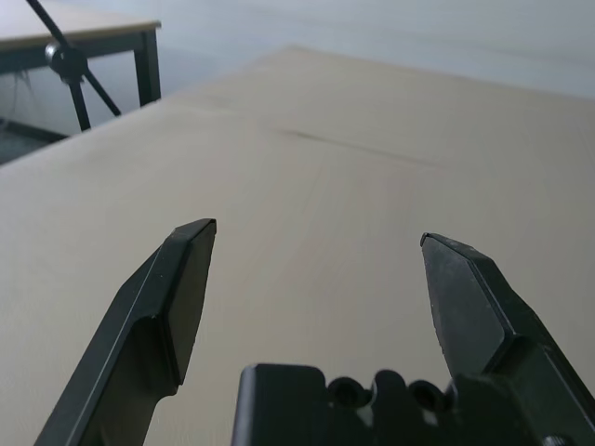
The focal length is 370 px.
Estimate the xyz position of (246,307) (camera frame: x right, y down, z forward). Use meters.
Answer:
(-0.027, 0.044, 0.198)

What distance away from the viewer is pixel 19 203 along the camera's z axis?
279 mm

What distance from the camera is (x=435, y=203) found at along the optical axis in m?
0.30

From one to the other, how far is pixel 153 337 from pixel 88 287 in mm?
156

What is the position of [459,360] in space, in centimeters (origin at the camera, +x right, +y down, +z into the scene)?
(4.1, 3.4, 9.1)

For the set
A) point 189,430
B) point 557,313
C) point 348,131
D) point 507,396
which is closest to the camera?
point 507,396

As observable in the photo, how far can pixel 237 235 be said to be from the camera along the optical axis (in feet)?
0.83

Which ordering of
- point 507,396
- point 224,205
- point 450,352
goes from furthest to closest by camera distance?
point 224,205, point 450,352, point 507,396

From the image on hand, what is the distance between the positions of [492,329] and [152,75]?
1.18 metres

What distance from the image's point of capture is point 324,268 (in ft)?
0.75

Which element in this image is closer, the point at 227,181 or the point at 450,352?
the point at 450,352

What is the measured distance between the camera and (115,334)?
0.234 feet

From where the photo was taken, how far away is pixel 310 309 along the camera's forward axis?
198 mm

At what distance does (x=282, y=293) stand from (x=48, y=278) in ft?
0.45

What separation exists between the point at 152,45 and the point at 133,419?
3.796 feet

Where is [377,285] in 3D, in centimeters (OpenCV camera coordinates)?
(4.8, 3.6, 21.7)

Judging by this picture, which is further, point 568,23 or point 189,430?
point 568,23

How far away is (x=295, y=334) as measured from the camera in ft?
0.60

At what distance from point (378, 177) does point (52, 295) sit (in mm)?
261

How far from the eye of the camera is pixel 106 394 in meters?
0.06

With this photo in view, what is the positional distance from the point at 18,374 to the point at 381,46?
1160mm

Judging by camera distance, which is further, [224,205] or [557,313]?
[224,205]

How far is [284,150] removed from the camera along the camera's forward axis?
1.259 ft
